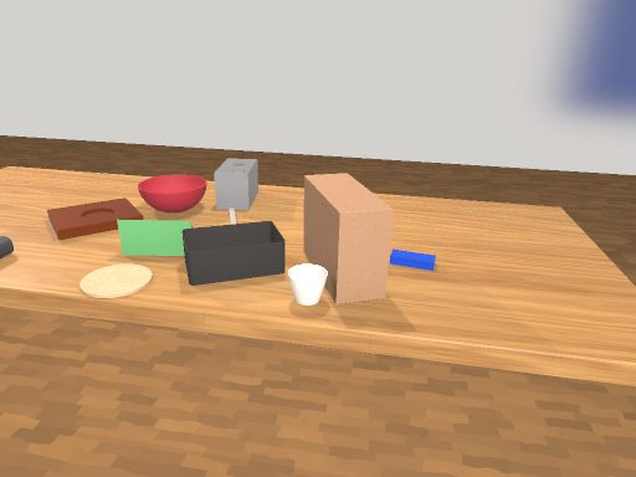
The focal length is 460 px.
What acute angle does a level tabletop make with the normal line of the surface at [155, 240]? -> approx. 0°
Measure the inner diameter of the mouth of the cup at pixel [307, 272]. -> approx. 4.6 cm
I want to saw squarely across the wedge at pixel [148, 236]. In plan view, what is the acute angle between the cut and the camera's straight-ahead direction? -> approx. 0°
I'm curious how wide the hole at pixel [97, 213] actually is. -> approx. 5.4 cm
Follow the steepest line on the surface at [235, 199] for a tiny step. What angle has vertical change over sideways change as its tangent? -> approx. 90°
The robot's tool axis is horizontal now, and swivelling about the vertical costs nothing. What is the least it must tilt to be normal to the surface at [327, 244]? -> approx. 0°
